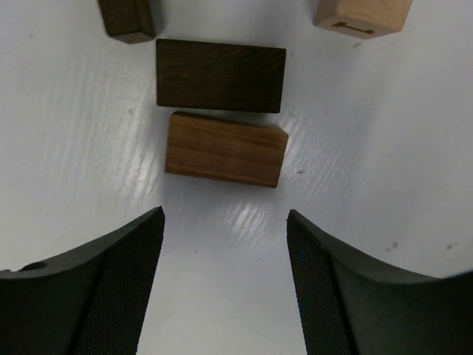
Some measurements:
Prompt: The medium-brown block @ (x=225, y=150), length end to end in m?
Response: I'd guess 0.058 m.

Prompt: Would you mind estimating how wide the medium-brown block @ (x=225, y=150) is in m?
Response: I'd put it at 0.030 m.

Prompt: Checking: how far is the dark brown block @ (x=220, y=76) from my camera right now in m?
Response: Approximately 0.132 m.

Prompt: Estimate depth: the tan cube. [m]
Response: Its depth is about 0.113 m.

